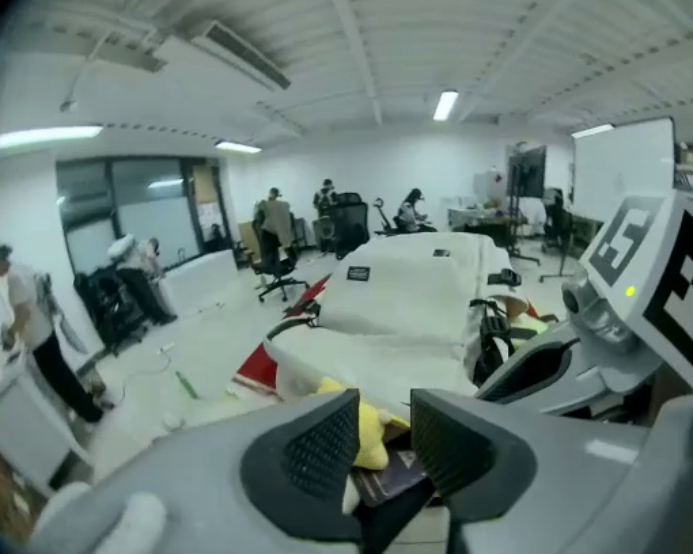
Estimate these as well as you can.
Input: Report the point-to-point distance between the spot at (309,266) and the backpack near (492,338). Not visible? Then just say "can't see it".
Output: around 3.61m
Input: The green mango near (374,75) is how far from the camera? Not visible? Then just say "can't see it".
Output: can't see it
